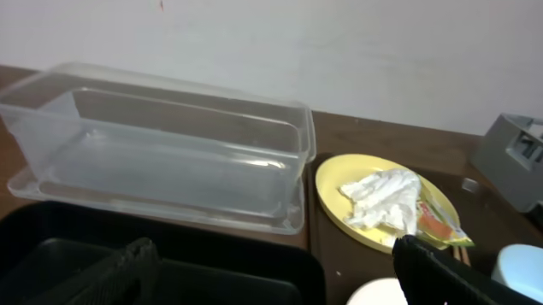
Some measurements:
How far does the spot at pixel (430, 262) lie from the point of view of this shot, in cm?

Approximately 7.5 cm

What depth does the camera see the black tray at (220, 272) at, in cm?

Approximately 25.6 cm

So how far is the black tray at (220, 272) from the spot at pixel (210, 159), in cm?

Approximately 10.9 cm

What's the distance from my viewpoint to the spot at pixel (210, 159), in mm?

Approximately 284 mm

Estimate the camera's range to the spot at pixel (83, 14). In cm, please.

Approximately 51.0 cm

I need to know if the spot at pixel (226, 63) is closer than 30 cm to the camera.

No

